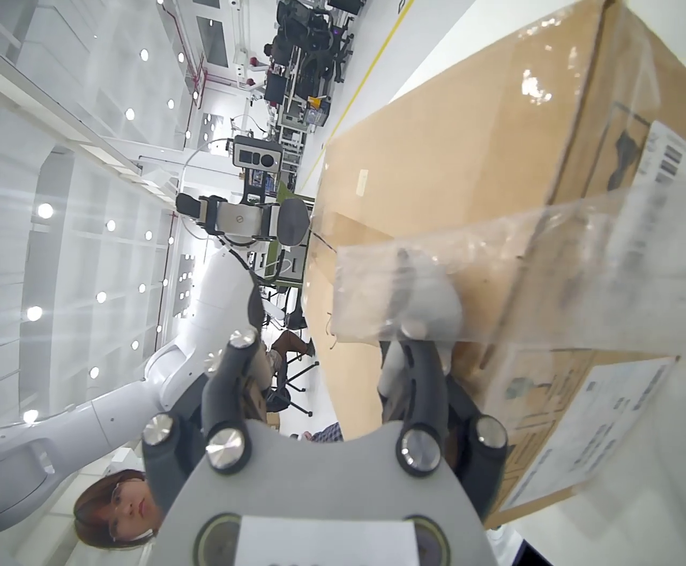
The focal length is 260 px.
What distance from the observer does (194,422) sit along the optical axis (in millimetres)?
68

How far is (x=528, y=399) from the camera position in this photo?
98 mm

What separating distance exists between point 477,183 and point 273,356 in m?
2.962

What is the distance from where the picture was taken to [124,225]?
4985 mm

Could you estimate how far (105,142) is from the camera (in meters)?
3.763

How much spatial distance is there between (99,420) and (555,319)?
0.571 m

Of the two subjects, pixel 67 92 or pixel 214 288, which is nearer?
pixel 214 288

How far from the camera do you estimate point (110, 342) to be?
4.826 m

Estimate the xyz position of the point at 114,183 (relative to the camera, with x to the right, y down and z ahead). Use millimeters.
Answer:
(-4142, -1691, 4607)

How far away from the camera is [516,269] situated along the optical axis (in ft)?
0.257

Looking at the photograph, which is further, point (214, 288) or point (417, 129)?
point (214, 288)

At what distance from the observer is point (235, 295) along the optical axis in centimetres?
43.5

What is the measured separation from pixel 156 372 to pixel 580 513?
0.565 m

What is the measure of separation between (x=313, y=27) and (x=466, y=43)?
397.7 centimetres

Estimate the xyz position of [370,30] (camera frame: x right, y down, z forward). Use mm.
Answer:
(397, -2684, 2671)

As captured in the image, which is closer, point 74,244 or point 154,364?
point 154,364

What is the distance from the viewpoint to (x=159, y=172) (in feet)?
16.526

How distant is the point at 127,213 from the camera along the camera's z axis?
16.430 ft

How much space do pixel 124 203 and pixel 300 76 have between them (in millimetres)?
4198

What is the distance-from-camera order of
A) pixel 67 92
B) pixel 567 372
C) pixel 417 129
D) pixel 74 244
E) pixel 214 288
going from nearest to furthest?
pixel 567 372
pixel 417 129
pixel 214 288
pixel 67 92
pixel 74 244

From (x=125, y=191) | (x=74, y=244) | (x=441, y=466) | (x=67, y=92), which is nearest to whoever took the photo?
(x=441, y=466)

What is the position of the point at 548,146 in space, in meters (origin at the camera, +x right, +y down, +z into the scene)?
(0.067, -0.040, 0.075)

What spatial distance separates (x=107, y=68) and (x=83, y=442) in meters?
5.678
